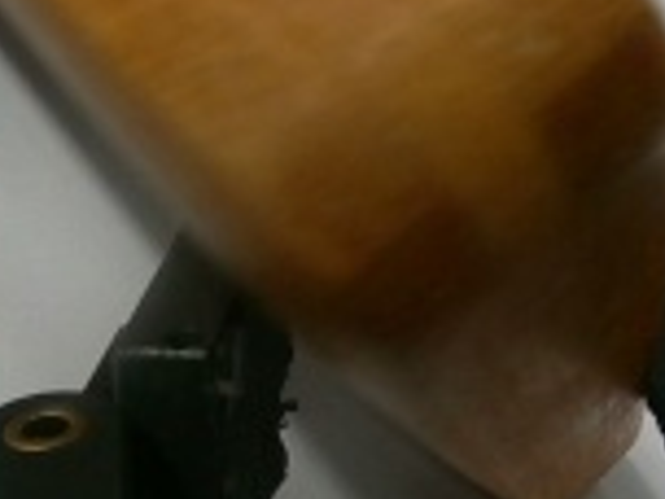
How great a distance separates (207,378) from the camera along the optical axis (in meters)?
0.072

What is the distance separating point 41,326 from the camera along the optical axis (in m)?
0.155

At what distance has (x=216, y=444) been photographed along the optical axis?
0.240 feet

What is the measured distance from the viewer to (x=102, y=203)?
172 mm

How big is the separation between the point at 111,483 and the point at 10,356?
0.303 feet

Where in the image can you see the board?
[277,32]

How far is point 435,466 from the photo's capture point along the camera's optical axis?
14.8 cm

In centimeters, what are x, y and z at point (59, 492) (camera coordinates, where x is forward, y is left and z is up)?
(6.5, 1.8, -1.6)

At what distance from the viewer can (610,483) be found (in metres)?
0.149

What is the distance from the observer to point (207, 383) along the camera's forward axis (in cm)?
7.2

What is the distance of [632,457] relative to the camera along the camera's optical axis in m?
0.152

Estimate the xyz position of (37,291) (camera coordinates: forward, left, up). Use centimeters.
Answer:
(15.9, 4.8, -0.7)

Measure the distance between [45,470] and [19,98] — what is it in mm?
132
